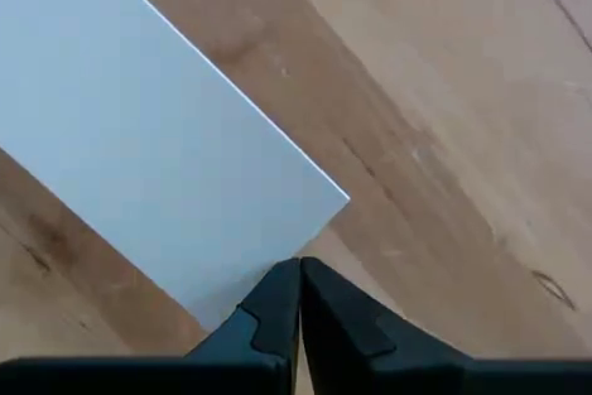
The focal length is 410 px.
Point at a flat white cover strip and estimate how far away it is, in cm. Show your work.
Pixel: (97, 140)
Opposite edges: (30, 172), (164, 18)
Size in the image = sqrt((164 - 30)**2 + (172 - 18)**2) = 204 px
Physical size ~ 4.9 cm
Depth = focal length * physical size / size in the image = 410 * 4.9 / 204 = 9.8 cm
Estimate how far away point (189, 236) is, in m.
0.101
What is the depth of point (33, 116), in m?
0.097
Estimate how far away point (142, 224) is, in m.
0.101
